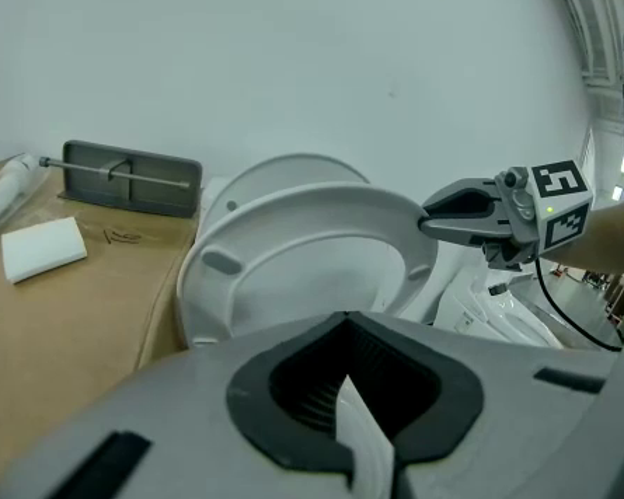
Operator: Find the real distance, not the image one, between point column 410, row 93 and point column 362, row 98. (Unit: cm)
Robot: 17.0
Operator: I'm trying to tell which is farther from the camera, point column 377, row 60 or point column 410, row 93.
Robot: point column 410, row 93
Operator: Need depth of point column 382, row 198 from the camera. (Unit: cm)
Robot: 19.6
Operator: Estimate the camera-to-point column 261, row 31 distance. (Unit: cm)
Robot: 32.7
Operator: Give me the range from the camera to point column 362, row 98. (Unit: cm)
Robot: 46.3
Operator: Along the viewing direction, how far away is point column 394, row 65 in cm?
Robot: 42.4
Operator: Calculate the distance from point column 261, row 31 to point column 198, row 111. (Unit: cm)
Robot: 23.6
